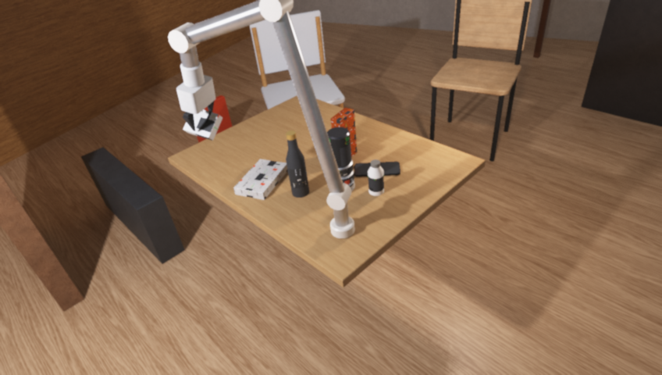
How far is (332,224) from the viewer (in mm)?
1275

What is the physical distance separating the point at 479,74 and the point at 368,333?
164.9cm

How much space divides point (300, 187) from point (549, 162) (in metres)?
1.802

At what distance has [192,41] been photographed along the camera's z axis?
1.039m

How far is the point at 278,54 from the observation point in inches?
103.20

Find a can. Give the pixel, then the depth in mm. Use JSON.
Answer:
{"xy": [340, 145], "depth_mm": 1334}

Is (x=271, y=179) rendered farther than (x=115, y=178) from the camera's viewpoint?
No

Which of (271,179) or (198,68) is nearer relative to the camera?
(198,68)

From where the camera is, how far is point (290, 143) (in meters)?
1.343

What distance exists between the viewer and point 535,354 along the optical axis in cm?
161.5

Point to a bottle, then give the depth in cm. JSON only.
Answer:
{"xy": [296, 167], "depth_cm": 137.8}

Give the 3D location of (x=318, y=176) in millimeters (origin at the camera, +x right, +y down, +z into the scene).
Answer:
(-43, -40, 1542)

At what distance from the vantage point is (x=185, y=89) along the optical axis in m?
1.123

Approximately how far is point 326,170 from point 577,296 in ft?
4.324

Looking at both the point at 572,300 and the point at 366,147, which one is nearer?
the point at 366,147

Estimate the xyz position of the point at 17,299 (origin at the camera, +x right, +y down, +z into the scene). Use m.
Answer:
(-1.507, 0.539, 2.083)

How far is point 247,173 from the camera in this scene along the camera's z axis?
1542 mm

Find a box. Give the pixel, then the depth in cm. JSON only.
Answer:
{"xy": [204, 124], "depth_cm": 122.0}

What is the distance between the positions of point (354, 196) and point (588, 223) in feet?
4.560

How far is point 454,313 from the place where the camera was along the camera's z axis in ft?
5.872

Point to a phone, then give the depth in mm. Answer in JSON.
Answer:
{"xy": [386, 166], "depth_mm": 1538}
